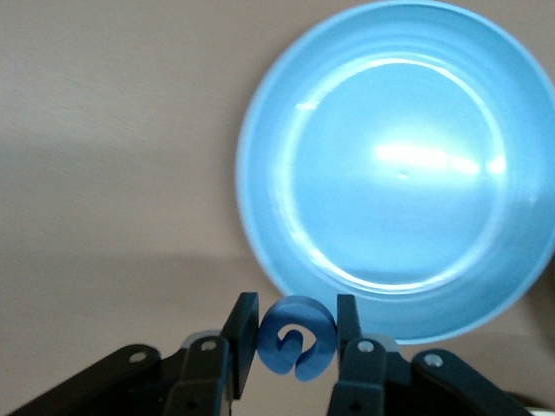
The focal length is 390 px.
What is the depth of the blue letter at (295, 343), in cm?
15.5
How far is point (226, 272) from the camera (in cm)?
23.8
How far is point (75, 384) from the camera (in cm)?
9.8
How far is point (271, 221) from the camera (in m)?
0.225
